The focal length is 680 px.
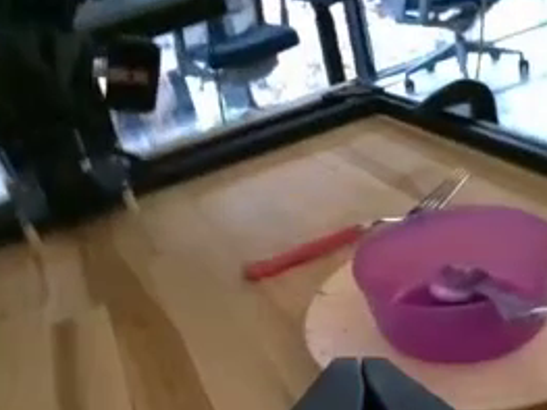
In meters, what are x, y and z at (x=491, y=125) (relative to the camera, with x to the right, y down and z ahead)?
(0.223, -0.079, 0.692)

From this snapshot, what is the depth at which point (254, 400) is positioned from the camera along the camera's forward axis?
0.391m

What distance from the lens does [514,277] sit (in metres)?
0.422

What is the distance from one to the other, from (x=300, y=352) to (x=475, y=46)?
12.135ft

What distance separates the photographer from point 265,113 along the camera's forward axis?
93.0 centimetres

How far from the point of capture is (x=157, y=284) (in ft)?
1.882

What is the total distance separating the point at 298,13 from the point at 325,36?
50.0 centimetres

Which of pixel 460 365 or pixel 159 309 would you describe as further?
pixel 159 309

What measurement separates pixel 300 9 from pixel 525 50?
163.3 centimetres

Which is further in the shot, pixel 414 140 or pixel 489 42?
pixel 489 42

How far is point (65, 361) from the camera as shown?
491 millimetres

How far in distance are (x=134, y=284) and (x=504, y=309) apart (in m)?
0.336

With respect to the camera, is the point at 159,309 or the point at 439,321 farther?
the point at 159,309

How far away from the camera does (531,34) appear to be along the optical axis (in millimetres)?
4473

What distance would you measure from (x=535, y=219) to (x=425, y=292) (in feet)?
0.279

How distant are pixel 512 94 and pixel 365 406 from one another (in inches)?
164.84

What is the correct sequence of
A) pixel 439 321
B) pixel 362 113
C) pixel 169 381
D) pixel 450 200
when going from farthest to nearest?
pixel 362 113 > pixel 450 200 > pixel 169 381 > pixel 439 321

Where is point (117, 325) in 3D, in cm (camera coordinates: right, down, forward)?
(-12.1, 9.4, 52.2)

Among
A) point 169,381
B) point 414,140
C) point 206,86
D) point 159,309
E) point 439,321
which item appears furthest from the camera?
point 206,86

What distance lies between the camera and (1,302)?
0.626 m

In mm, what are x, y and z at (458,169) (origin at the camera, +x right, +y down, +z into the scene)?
(178, -33, 646)

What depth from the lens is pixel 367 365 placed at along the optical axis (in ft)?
0.324

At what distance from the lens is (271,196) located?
70.5 centimetres
